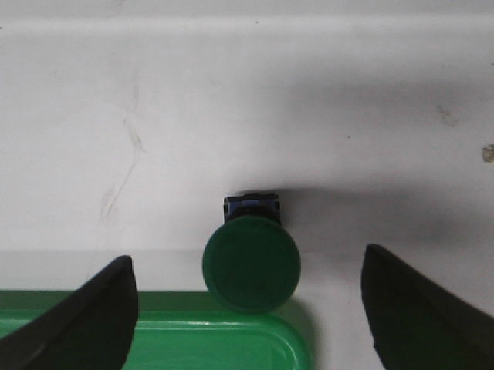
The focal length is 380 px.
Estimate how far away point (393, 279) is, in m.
0.093
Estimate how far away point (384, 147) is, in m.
0.219
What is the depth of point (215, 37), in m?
0.219
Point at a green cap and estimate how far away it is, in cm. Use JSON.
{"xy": [252, 263], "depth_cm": 14.8}
